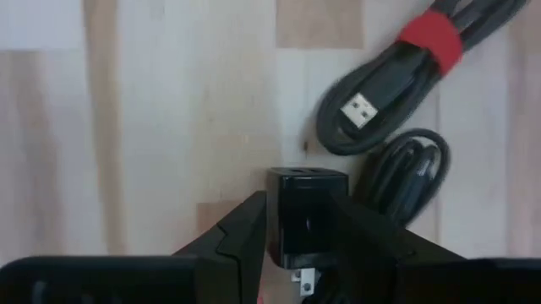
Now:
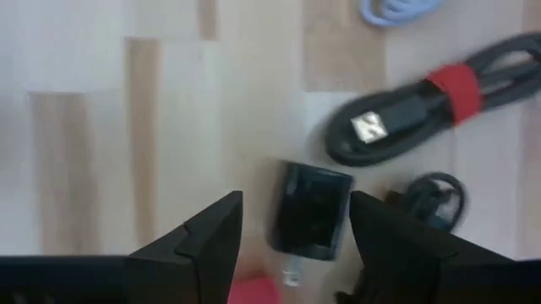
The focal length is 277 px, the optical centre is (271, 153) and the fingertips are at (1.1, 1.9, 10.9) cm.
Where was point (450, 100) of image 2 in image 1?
[431, 52]
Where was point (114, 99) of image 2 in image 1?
[73, 65]
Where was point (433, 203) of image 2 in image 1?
[413, 160]
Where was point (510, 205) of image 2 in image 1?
[496, 166]
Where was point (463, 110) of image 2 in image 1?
[447, 60]
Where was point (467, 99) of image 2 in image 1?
[448, 47]
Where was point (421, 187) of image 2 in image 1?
[401, 146]
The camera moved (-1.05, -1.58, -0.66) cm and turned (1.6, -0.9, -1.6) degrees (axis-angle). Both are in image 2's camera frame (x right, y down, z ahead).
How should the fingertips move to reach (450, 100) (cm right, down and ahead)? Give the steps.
Same point in image 1: (431, 52)
Lens distortion: small
Without the rotation = (431, 52) rotated by (-1.6, 0.9, 1.6) degrees = (438, 64)
Disparity in y = 64 - 100 = -36 px
Pixels from centre = 64 - 153 = -89 px
Depth = (focal length * move down - pixels from centre * move ahead) / disparity = (277 * (-1.58) - (-89) * (-0.66)) / (-36) = (-437.66 - 58.74) / (-36) = -496.4 / (-36) = 13.8 cm
Right of the camera = (x - centre x) * depth / focal length = (450 - 271) * 13.8 / 277 = 8.9 cm
Down from the camera = (y - centre y) * depth / focal length = (100 - 153) * 13.8 / 277 = -2.6 cm
From the fingertips = (right, down, depth) - fingertips = (8.9, -2.6, 13.8) - (1.1, 1.9, 10.9) = (7.8, -4.5, 2.9) cm
If I closed now, would that point be between the fingertips? no
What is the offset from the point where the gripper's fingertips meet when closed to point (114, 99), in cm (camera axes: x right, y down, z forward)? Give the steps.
Same point in image 1: (73, 65)
Lens distortion: small
Without the rotation = (73, 65) rotated by (-1.6, 0.9, 1.6) degrees = (84, 69)
Disparity in x = 84 - 114 = -30 px
Pixels from centre = 84 - 271 = -187 px
Depth = (focal length * move right - pixels from centre * move ahead) / disparity = (277 * (-1.05) - (-187) * (-0.66)) / (-30) = (-290.85 - 123.42) / (-30) = -414.27 / (-30) = 13.8 cm
Right of the camera = (x - centre x) * depth / focal length = (114 - 271) * 13.8 / 277 = -7.8 cm
Down from the camera = (y - centre y) * depth / focal length = (99 - 153) * 13.8 / 277 = -2.7 cm
From the fingertips = (right, down, depth) - fingertips = (-7.8, -2.7, 13.8) - (1.1, 1.9, 10.9) = (-8.9, -4.6, 2.9) cm
If I closed now, would that point be between the fingertips? no
